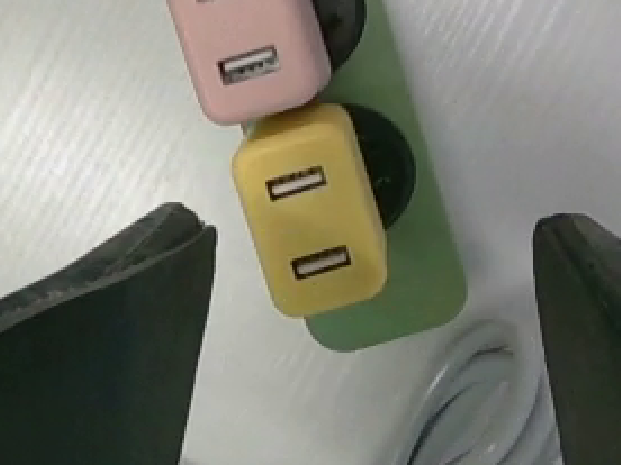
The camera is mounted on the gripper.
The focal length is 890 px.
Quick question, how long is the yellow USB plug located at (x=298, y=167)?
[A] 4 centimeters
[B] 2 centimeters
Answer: A
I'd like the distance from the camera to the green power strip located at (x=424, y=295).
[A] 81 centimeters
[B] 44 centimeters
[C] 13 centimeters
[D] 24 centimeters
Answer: D
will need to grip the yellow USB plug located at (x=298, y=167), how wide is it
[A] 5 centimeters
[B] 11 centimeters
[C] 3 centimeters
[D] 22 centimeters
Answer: C
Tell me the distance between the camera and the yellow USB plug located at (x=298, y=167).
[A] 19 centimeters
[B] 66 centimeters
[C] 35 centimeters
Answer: A
